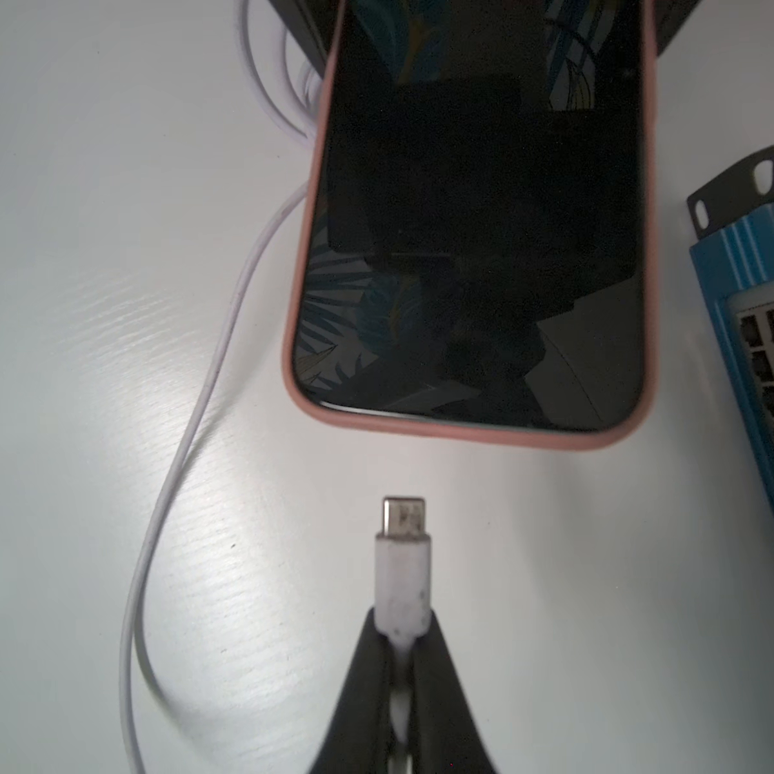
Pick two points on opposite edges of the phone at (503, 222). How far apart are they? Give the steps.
Physical size: about 6.9 cm
Edges: (303, 220), (654, 225)
Size in pixels = sqrt((654 - 303)^2 + (225 - 220)^2) = 351 px
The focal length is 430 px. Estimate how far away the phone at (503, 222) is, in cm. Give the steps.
Depth = focal length * physical size / size in pixels = 430 * 6.9 / 351 = 8.5 cm
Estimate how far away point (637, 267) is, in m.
0.081
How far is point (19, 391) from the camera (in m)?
0.194
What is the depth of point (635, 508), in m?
0.190
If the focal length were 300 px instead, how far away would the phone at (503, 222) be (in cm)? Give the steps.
Depth = focal length * physical size / size in pixels = 300 * 6.9 / 351 = 5.9 cm
